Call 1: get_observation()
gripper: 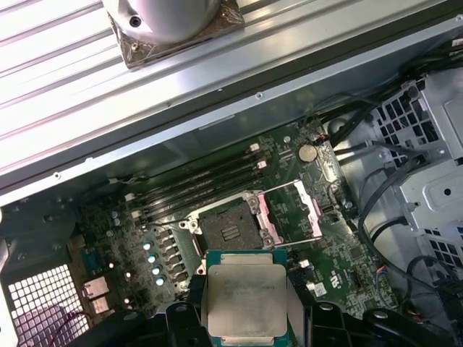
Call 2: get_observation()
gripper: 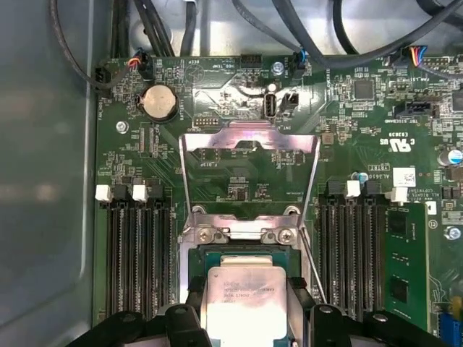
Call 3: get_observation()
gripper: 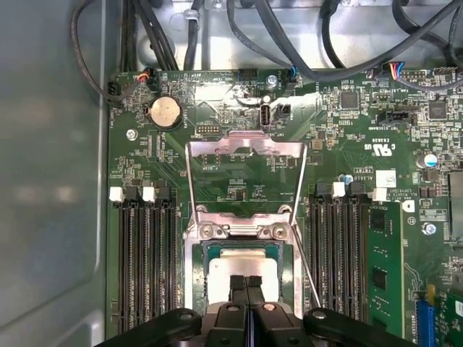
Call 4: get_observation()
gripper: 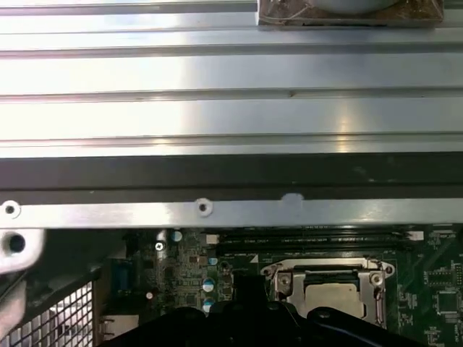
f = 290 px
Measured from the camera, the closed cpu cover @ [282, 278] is 215 mm away.
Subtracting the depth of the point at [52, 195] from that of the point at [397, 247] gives 144 mm.
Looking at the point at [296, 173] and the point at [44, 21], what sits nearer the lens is the point at [296, 173].
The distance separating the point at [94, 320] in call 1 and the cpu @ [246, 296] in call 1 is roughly 218 mm.
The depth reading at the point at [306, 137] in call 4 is 253 mm.
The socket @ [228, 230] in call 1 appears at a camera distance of 320 mm.
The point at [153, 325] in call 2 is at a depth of 106 mm.
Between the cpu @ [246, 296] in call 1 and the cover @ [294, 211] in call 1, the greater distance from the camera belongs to the cover.
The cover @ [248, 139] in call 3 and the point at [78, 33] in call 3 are 115 mm apart.
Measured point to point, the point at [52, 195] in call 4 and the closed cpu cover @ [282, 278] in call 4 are 180 mm apart.
